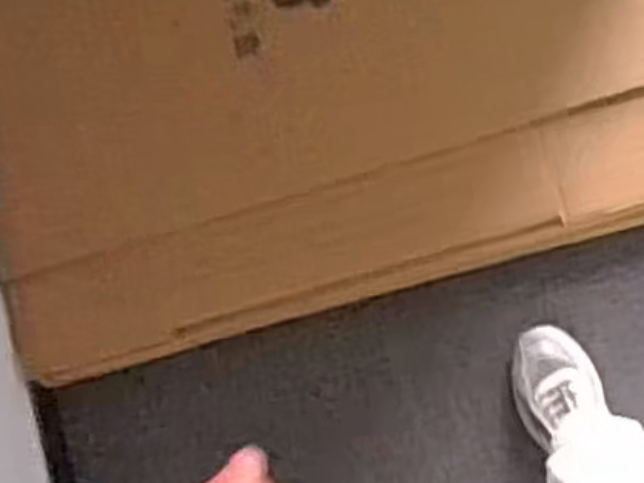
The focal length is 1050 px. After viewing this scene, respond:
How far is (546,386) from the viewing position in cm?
125.3

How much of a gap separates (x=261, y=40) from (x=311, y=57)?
0.069 meters

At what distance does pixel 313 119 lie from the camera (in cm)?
139.6

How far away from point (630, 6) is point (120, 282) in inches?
29.20

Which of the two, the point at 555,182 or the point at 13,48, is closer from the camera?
the point at 555,182

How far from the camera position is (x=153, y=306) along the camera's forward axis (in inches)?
55.85

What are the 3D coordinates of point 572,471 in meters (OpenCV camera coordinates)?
(0.256, 0.236, 1.060)

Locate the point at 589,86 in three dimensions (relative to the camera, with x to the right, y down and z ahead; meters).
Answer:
(0.326, -0.190, 1.259)

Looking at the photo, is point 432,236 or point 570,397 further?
point 432,236

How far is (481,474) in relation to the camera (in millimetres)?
1340

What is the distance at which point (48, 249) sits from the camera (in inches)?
55.26

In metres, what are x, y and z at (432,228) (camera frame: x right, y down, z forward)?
(0.144, -0.017, 1.368)

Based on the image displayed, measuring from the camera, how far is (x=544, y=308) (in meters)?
1.316

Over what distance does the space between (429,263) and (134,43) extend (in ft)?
1.592

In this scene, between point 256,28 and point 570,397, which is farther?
point 256,28

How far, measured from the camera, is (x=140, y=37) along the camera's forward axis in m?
1.423

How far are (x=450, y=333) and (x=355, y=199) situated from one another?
21.7 cm

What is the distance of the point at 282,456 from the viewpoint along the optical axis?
140.6cm

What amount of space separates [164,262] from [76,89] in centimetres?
25.2

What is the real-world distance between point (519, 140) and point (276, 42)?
343mm

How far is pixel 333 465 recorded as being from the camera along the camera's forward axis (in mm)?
1402
